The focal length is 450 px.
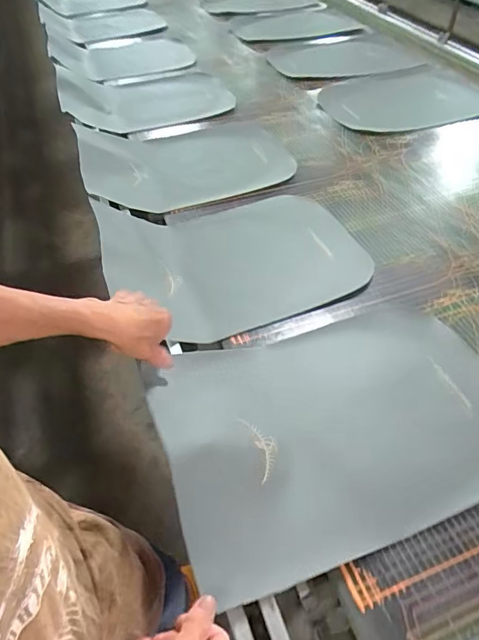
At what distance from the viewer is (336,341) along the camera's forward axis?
70.3cm

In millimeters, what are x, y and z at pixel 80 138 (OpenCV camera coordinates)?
(-380, -435, 1091)

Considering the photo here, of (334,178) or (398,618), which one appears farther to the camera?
(334,178)

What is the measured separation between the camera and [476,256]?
0.830 meters

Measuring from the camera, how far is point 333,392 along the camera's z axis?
657mm

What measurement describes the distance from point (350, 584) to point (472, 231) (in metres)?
0.679

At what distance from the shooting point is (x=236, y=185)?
101.6 cm

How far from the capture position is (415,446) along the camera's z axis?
0.604m

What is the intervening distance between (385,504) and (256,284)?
1.376 feet

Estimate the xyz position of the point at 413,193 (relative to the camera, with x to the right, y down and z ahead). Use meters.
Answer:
(0.366, -0.265, 0.955)

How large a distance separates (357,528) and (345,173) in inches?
29.93

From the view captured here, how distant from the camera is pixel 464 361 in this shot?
681mm

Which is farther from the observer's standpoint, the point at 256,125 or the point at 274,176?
the point at 256,125

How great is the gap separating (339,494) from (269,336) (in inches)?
10.47

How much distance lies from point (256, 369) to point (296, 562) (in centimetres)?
26.1

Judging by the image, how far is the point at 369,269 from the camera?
2.651 ft

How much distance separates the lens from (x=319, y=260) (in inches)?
32.75

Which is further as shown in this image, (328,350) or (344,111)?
(344,111)

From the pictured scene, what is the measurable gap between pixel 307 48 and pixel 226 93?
1.006 ft

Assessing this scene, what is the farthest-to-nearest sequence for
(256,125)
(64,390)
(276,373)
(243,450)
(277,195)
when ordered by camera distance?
(64,390), (256,125), (277,195), (276,373), (243,450)

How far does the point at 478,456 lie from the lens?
23.48 inches

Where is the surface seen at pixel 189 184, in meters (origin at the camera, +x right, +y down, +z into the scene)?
(-0.117, -0.317, 1.070)

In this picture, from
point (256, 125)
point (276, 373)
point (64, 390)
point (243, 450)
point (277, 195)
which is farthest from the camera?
point (64, 390)
